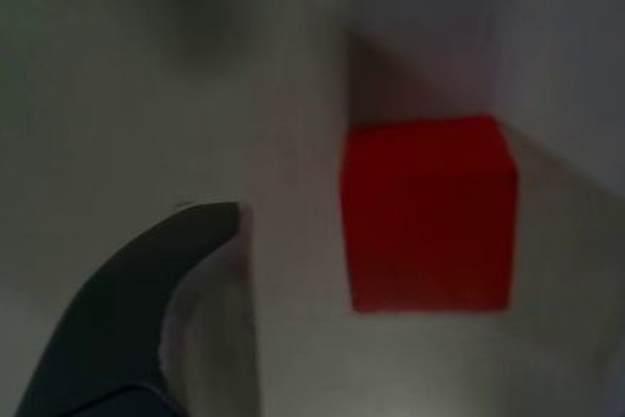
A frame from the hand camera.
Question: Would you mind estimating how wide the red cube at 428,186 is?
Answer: Approximately 3.6 cm

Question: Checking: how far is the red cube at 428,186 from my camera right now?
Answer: Approximately 12.0 cm

